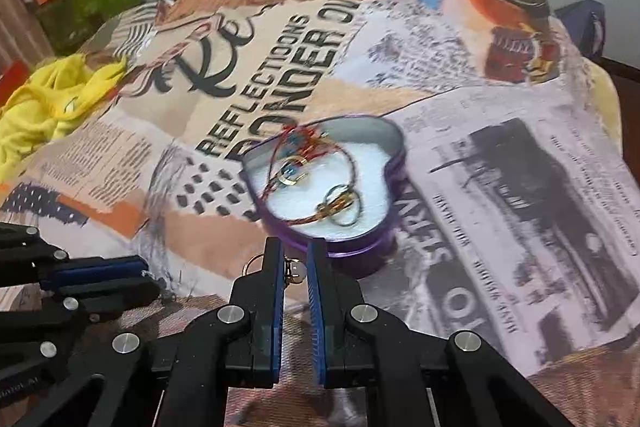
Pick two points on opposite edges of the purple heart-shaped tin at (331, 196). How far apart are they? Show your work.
Actual size ≈ 7.9 cm
Endpoints: (251, 196), (398, 196)
Apparent size = 398 − 251 = 147 px
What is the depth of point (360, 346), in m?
0.07
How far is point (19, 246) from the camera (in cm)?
13.3
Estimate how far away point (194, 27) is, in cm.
52.7
